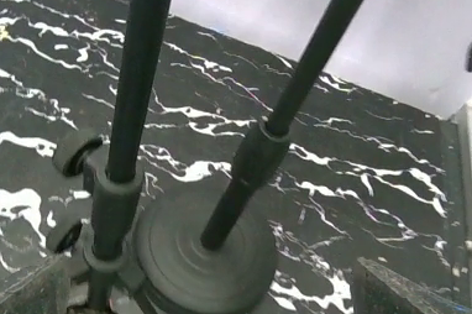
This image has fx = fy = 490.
Operator: Would lining up on the black tripod stand at x=195, y=261 mean heading right? Answer yes or no.
Robot: no
Operator: Work out how far the black tripod stand at x=195, y=261 is from the camera's viewpoint. Measure in millimeters. Leave out the unit.
Robot: 339
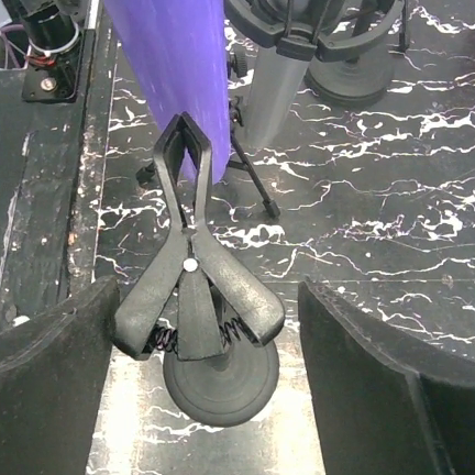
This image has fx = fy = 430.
Operator: Would lining up on the round-based stand at x=221, y=391 mean heading right? Answer yes or no.
Robot: yes
Operator: Work out how far the round-based stand at x=221, y=391 is from the camera's viewpoint. Measure in millimeters. Leave out the unit.
Robot: 403
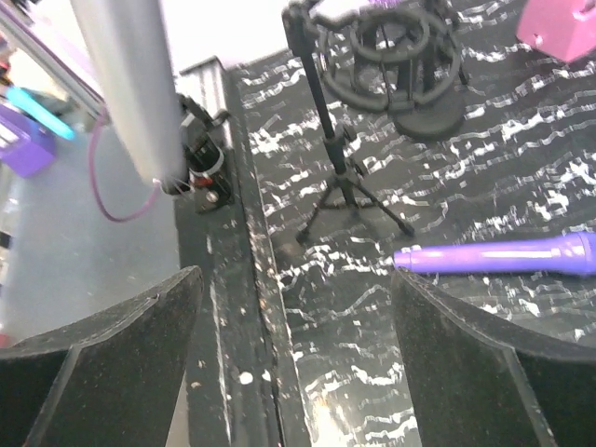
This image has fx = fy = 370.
Operator: Would lining up on the plain purple microphone at x=570, y=253 mean heading right? Answer yes or no.
Robot: yes
Operator: Work out how far the tripod stand at x=301, y=33 is from the camera's viewpoint. Measure in millimeters. Leave out the unit.
Robot: 280
